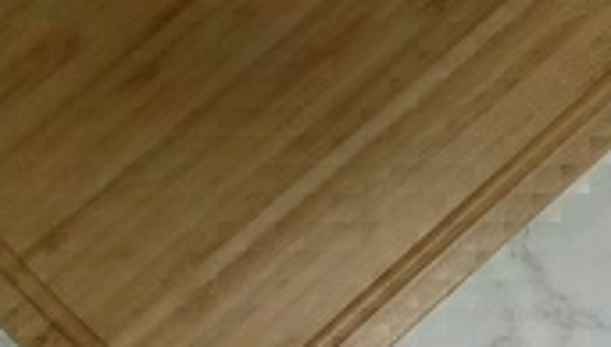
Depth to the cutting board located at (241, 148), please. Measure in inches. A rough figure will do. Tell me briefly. In camera coordinates, the cutting board located at (241, 148) has a depth of 18 in.
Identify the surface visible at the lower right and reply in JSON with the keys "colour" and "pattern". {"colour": "whitish grey", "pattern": "marble-like veins"}
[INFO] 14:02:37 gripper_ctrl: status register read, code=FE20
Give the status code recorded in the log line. FE20
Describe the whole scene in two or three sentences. A brown wooden board with diagonal grain and a groove running along its edges fills most of the view. It lies on a pale surface with grey, marble-like veining, visible at the lower right. Nothing is resting on the visible part of the board, and the picture is somewhat blurry.
